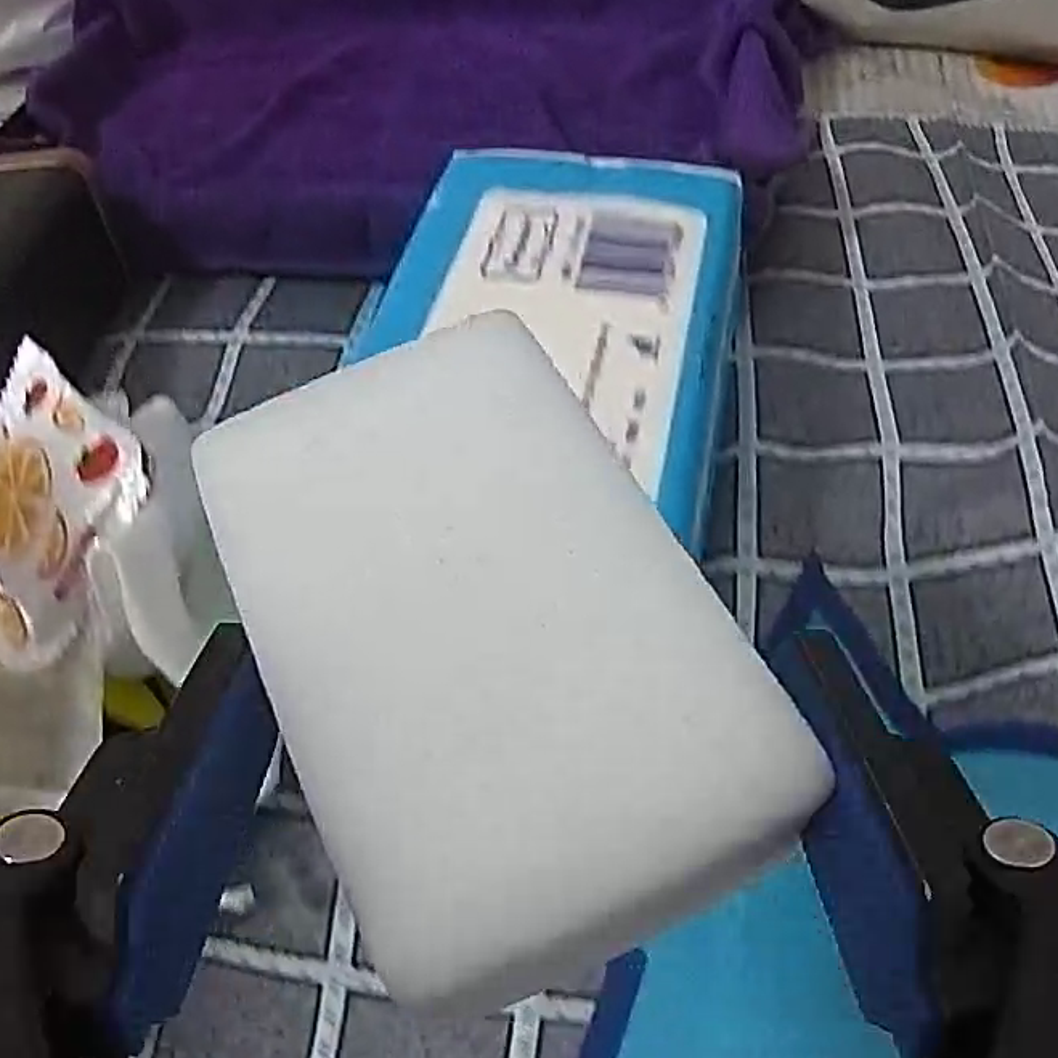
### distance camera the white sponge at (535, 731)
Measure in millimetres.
It's 90 mm away.

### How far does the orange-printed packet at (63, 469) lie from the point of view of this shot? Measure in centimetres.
Looks like 20.6 cm.

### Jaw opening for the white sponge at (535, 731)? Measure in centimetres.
Looks like 4.6 cm.

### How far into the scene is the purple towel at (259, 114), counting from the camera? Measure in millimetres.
Looks like 421 mm.

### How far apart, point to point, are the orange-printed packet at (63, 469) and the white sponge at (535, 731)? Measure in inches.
Somewhere around 6.2 in.

